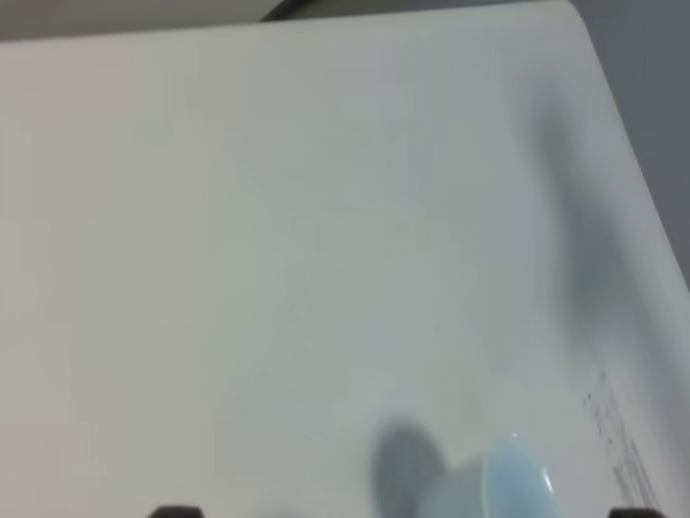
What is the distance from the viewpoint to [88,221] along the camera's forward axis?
27.9 centimetres

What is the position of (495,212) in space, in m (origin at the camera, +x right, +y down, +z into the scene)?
(0.081, -0.025, 0.521)

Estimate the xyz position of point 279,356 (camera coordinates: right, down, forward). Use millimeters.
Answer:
(-22, 33, 328)

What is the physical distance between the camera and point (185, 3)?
79.4 cm

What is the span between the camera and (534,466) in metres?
0.352

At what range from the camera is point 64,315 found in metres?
0.261

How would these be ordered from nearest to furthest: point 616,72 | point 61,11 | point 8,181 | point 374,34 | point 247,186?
point 8,181 → point 247,186 → point 374,34 → point 61,11 → point 616,72

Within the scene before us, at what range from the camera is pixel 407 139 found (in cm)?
46.3

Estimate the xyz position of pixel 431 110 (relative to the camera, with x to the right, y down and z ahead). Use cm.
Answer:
(4.4, -7.6, 49.5)

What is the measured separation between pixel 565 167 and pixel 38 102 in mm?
430

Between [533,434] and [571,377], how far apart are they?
0.074 metres

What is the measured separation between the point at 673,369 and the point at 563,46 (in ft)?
0.829

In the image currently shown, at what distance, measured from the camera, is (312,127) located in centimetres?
39.5

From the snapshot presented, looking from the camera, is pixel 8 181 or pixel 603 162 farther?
pixel 603 162

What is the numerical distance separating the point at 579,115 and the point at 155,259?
0.478m

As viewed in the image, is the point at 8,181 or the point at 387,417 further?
the point at 387,417

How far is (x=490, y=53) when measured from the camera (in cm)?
59.2

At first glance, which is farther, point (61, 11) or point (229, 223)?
point (61, 11)

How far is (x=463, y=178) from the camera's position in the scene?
19.68 inches

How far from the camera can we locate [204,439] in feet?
0.941

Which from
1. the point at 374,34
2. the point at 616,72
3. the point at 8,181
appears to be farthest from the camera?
the point at 616,72

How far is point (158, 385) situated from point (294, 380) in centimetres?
6.4

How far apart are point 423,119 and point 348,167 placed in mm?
90
